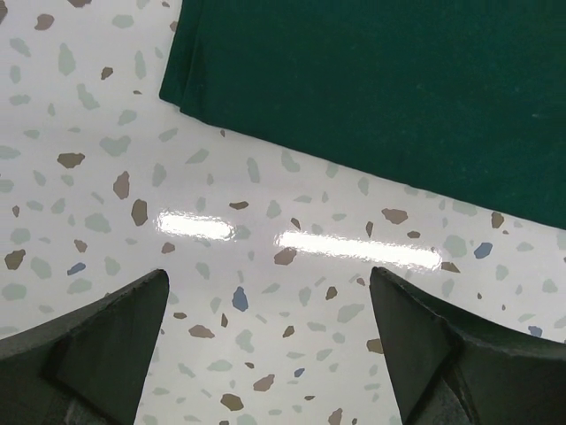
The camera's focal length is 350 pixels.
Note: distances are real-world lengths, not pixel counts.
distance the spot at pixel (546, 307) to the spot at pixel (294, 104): 26.8 cm.
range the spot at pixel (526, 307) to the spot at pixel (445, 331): 26.8 cm.
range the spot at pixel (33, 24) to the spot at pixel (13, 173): 10.4 cm.
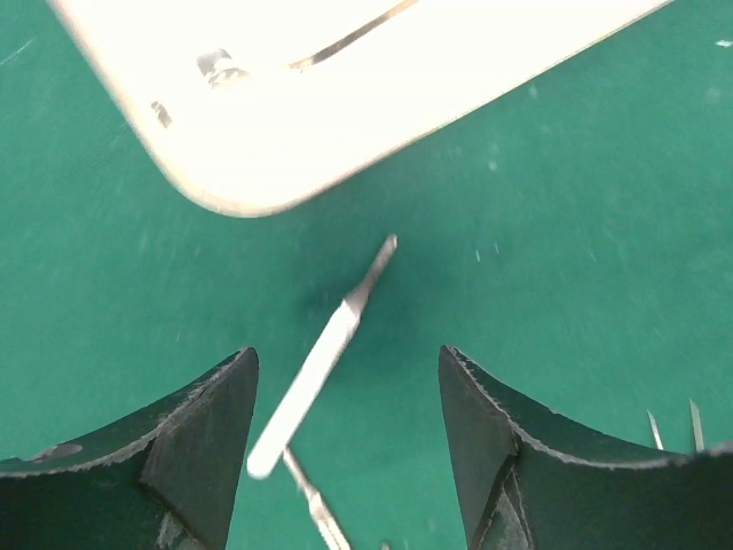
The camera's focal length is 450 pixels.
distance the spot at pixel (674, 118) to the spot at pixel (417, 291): 10.5 cm.
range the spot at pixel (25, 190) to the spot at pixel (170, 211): 5.4 cm.
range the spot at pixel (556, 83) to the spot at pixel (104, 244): 17.2 cm.
